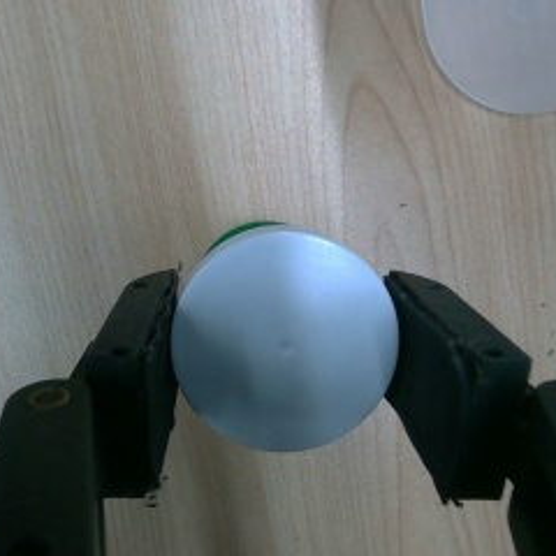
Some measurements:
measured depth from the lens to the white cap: 8.4 cm
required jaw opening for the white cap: 3.9 cm
